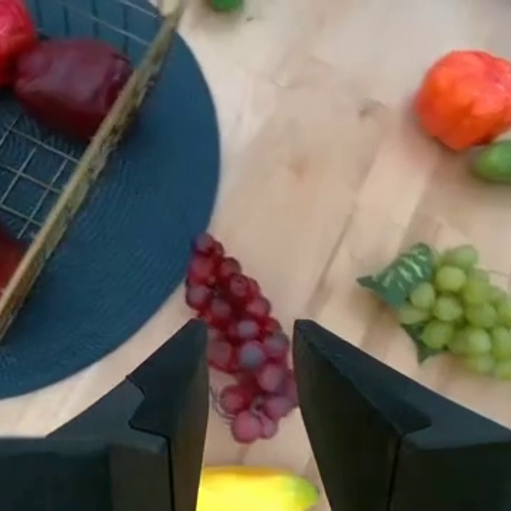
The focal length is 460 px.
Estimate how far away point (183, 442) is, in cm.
6.8
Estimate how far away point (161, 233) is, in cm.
34.5
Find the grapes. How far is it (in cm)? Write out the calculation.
Position in the image: (240, 342)
Edge pixels: (210, 236), (272, 435)
Apparent size = sqrt((272 - 210)^2 + (435 - 236)^2) = 208 px
Physical size ≈ 13.6 cm
Depth = focal length * physical size / apparent size = 460 * 13.6 / 208 = 30.1 cm
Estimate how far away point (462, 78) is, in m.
0.348
